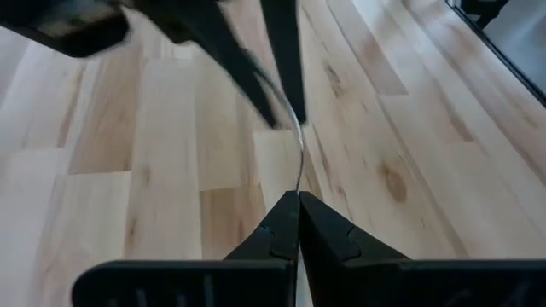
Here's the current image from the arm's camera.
The camera is separated from pixel x=396, y=213 by 20.8 cm.
The camera is separated from pixel x=487, y=182 by 24.4 cm.
The camera is separated from pixel x=115, y=130 by 20.3 cm.
The camera is separated from pixel x=118, y=82 by 22.8 cm.
The camera is separated from pixel x=178, y=49 by 26.5 cm.
The camera is separated from pixel x=156, y=78 by 23.9 cm.
